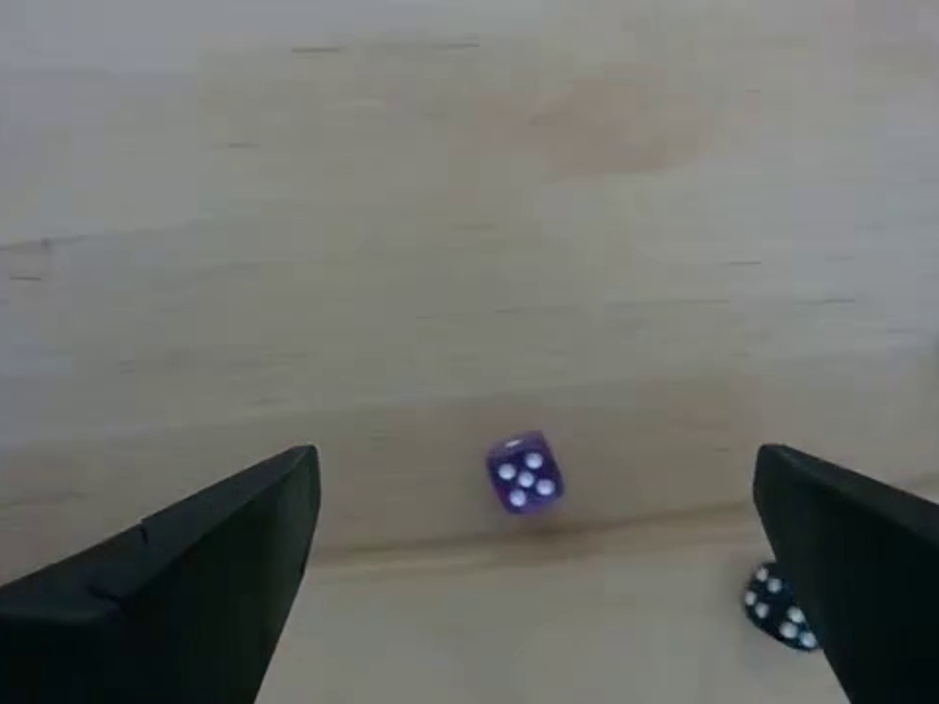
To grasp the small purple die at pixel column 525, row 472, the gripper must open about 14 mm.
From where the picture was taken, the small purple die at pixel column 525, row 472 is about 133 mm away.
